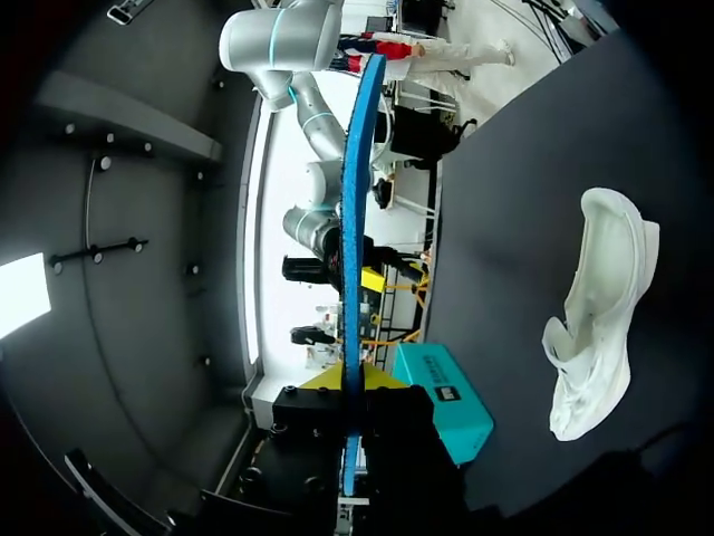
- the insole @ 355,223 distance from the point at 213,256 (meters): 3.47
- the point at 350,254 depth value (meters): 0.08
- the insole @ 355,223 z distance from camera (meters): 0.08
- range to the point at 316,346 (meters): 3.53
